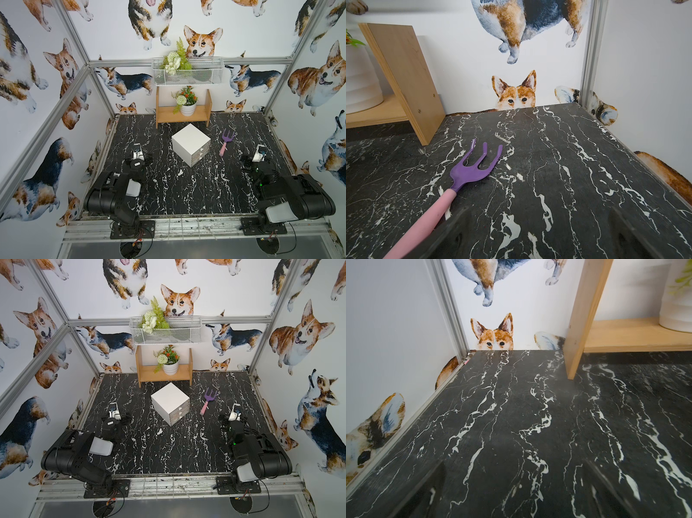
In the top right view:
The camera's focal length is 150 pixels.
Compared with the fingertips, the toy fork at column 471, row 170 sits off to the side by 13 cm left.
